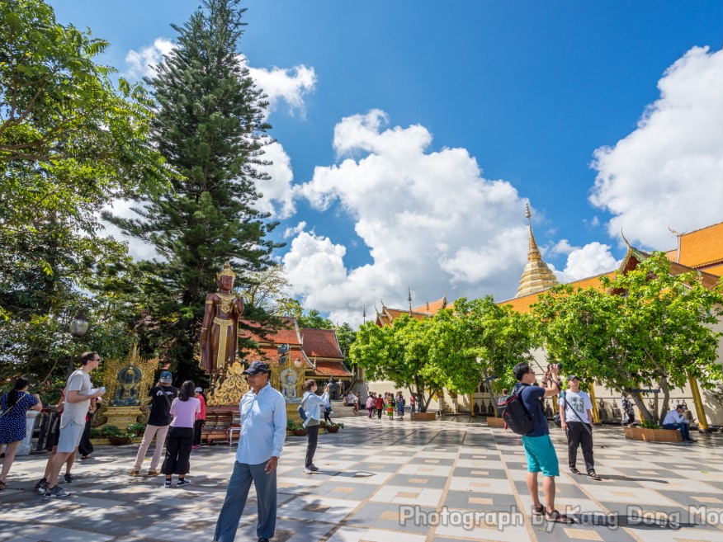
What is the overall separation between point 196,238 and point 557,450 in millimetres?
14041

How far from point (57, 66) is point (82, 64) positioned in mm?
526

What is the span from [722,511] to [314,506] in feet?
15.1

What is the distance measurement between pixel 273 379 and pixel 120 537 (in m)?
10.9

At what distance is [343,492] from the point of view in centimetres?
513

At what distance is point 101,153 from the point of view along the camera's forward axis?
6.25m

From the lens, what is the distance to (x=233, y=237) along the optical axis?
15752mm

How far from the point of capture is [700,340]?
1105 cm

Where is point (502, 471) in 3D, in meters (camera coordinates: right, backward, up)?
(2.40, -6.60, -3.43)

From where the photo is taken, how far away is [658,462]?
771cm

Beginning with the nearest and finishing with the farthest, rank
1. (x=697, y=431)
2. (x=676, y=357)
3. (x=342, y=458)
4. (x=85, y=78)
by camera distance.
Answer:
(x=85, y=78) → (x=342, y=458) → (x=676, y=357) → (x=697, y=431)

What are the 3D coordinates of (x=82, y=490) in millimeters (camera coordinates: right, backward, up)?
(-3774, -5187, -2976)

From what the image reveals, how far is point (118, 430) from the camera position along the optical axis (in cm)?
1049

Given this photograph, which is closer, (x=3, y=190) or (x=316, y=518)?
(x=316, y=518)

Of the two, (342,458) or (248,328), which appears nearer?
(342,458)

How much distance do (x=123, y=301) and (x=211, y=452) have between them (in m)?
7.93

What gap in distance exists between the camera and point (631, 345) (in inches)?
456

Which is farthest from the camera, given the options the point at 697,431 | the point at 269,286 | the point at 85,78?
the point at 269,286

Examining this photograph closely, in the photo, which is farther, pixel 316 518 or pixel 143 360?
pixel 143 360

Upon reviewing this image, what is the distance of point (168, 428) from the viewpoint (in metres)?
5.42

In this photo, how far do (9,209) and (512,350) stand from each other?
16716 millimetres

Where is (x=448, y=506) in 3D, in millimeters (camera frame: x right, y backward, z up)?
(1001, -4449, -2721)

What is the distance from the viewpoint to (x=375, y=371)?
984 inches
